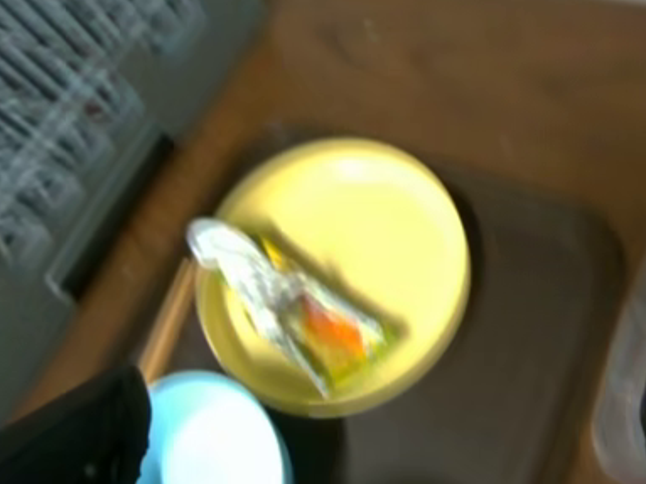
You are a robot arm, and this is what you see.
In the gripper's own coordinates, how far up or down is the light blue bowl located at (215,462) from its approach axis in inches? Format: JSON Positive means down.
Answer:
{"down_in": 8.4}
How far forward must the end effector still travel before its fingertips draw level with the yellow plate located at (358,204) in inches? Format: JSON
Answer:
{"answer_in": 11.5}
In the left-right direction, how far is the light blue bowl from the fingers in inches? Format: JSON Use signs: + is left.
Answer:
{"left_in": 4.2}
Along the tool's pointing axis, how far past the tip is the light blue bowl in inches? Format: JSON
Answer:
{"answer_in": 6.7}
teleop check: sideways distance from claw to the yellow plate in inches? Format: JSON Count left as positive.
Answer:
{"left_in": 0.8}
